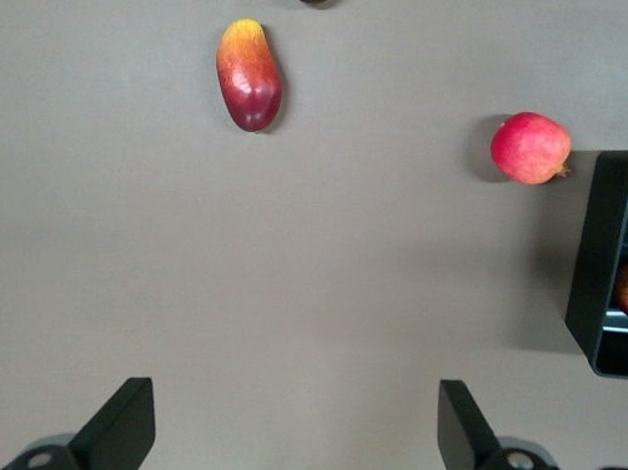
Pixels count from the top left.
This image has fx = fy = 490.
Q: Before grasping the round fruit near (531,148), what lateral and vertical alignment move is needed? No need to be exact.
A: right by 220 millimeters / up by 108 millimeters
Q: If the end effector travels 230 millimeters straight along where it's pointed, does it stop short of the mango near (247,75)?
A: yes
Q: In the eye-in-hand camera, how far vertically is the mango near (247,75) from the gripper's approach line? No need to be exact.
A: up by 189 millimeters
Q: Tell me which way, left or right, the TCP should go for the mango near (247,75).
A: left
